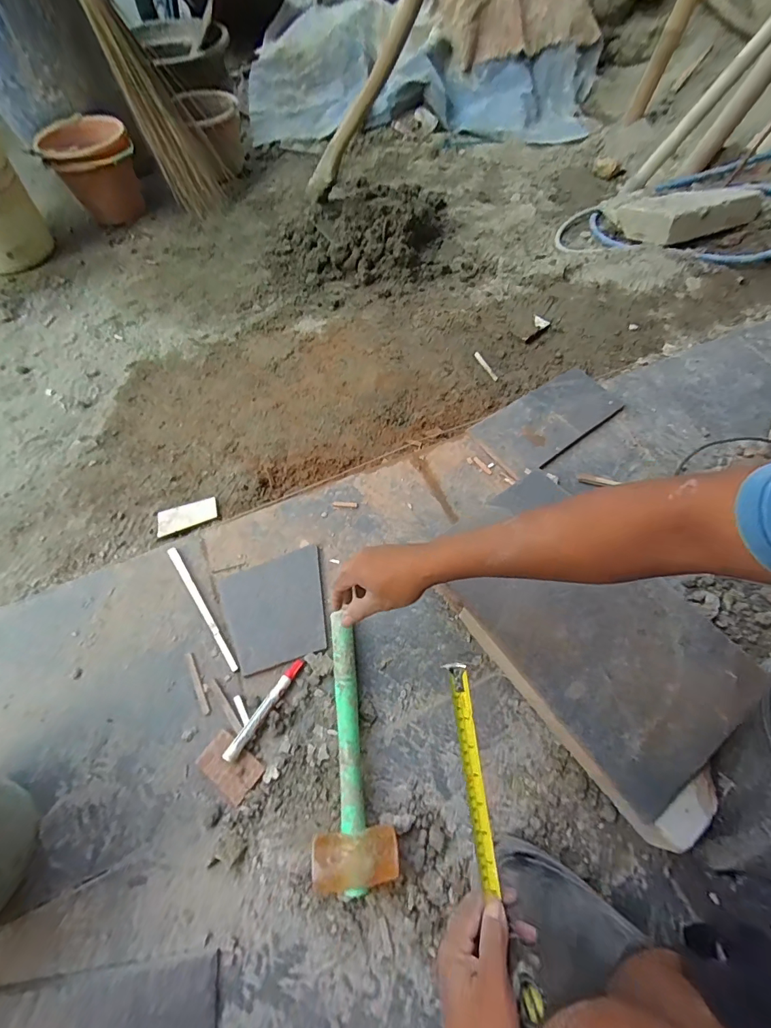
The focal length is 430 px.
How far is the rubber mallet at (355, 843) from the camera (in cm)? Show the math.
Opposite edges: (340, 612), (340, 896)
True size parallel to the image plane ≈ 35.9 cm
Apparent size = 896 - 612 = 284 px
Distance from the camera = focal length × true size / apparent size = 430 × 35.9 / 284 = 54.4 cm
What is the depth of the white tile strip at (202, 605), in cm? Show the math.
Opposite edges: (170, 548), (236, 672)
True size parallel to the image plane ≈ 21.4 cm
Apparent size = √((236 - 170)² + (672 - 548)²) = 140 px
Distance from the camera = focal length × true size / apparent size = 430 × 21.4 / 140 = 65.7 cm
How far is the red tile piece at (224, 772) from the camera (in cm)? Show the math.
Opposite edges: (207, 745), (252, 789)
True size parallel to the image plane ≈ 8.0 cm
Apparent size = √((252 - 207)² + (789 - 745)²) = 63 px
Distance from the camera = focal length × true size / apparent size = 430 × 8.0 / 63 = 54.6 cm
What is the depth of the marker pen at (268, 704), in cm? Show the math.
Opposite edges: (302, 660), (225, 761)
True size parallel to the image plane ≈ 17.1 cm
Apparent size = √((302 - 225)² + (761 - 660)²) = 127 px
Distance from the camera = focal length × true size / apparent size = 430 × 17.1 / 127 = 57.9 cm
